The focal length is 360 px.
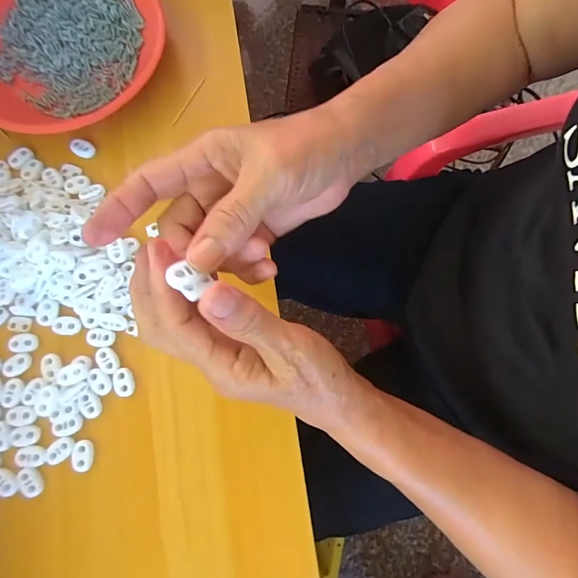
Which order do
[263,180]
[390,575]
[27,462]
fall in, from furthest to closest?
[390,575]
[27,462]
[263,180]

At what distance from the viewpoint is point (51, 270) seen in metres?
0.290

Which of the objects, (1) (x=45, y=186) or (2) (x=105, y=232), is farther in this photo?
(1) (x=45, y=186)

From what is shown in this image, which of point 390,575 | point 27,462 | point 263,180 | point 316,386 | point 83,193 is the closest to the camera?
point 263,180

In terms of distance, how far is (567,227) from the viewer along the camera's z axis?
204 mm

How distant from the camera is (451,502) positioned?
0.749ft

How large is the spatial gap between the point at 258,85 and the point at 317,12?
0.376 meters

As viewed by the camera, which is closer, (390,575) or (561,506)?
(561,506)

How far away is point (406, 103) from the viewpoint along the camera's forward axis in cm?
23.8

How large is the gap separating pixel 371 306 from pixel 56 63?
0.414 m

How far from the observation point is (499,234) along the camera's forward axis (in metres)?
0.295

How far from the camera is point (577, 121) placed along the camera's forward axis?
0.196 m

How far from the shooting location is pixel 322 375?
204mm

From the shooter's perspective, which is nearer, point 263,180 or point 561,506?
point 263,180

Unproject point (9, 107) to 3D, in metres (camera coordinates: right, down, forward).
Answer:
(-0.256, -0.166, 0.328)

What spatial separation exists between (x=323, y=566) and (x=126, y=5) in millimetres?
744

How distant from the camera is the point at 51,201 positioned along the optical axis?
311 mm

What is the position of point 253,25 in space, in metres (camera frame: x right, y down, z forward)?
(-0.099, -0.733, 0.999)

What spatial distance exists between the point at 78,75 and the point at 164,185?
241 millimetres

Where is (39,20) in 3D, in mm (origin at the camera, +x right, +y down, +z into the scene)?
(-242, -260, 348)

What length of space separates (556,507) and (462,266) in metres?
0.208

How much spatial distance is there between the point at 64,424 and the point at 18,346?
7.5cm

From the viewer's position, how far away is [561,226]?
0.688 feet
